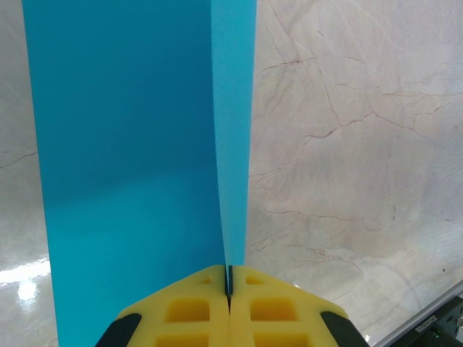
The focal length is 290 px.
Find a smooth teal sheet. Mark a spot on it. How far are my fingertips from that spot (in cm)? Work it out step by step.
Where the fingertips would meet: pixel (229, 281), depth ~ 9.3 cm
Smooth teal sheet: pixel (121, 68), depth ~ 11.4 cm
Forward = object depth - fingertip depth = 11.4 - 9.3 = 2.1 cm
Right of the fingertips ~ -4.4 cm
Down from the fingertips ~ -7.8 cm
Total distance = sqrt(forward**2 + right**2 + down**2) = sqrt(2.1**2 + (-4.4)**2 + (-7.8)**2) = 9.2 cm
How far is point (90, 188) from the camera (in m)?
0.119
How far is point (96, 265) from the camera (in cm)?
12.9
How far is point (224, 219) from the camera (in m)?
0.157
